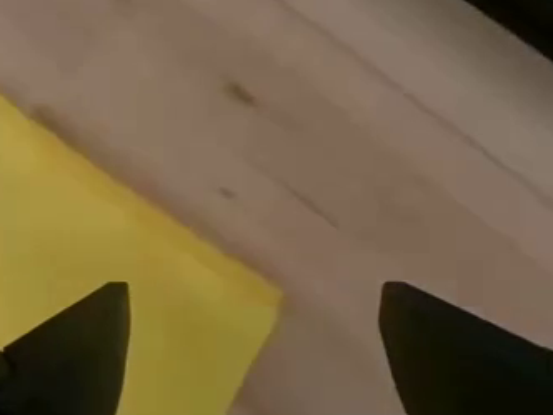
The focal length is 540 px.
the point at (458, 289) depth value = 16 cm
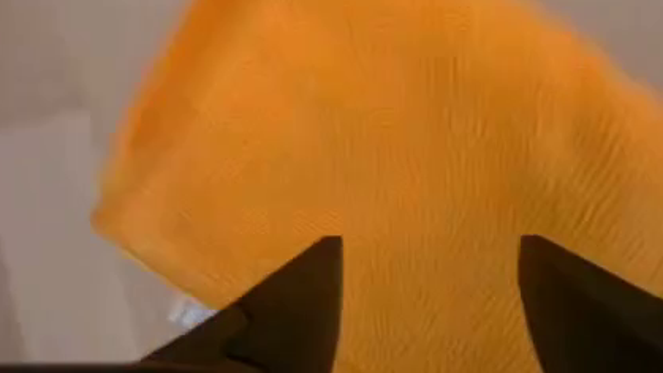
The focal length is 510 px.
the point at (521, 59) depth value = 12 cm
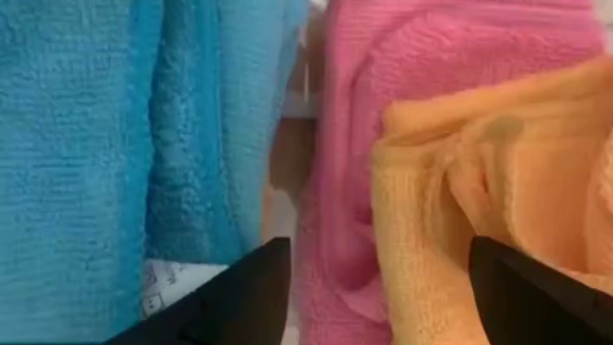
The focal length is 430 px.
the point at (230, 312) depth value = 7 cm
